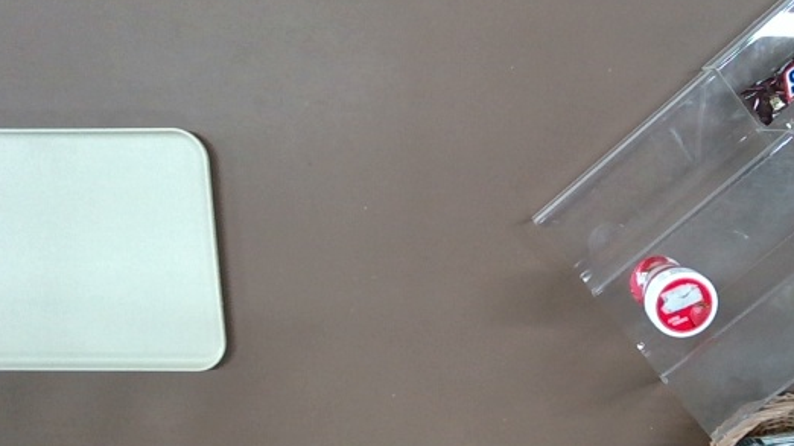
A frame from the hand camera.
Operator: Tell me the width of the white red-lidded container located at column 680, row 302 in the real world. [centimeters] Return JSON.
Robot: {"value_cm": 4.7}
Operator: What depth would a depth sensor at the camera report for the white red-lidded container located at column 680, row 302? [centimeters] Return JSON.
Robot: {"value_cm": 42.3}
